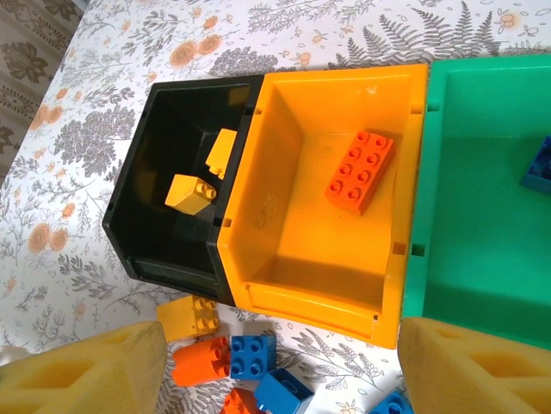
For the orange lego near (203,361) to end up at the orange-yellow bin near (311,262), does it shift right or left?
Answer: Right
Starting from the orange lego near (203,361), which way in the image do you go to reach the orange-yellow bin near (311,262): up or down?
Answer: Up
